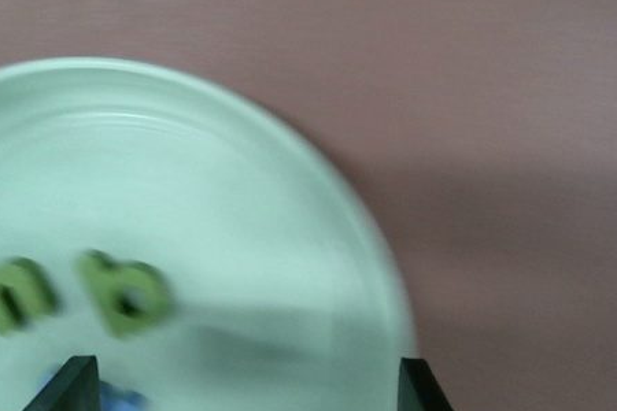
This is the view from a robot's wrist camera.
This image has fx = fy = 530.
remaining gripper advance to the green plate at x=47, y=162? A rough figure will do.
1 in
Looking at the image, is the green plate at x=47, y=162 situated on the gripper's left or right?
left
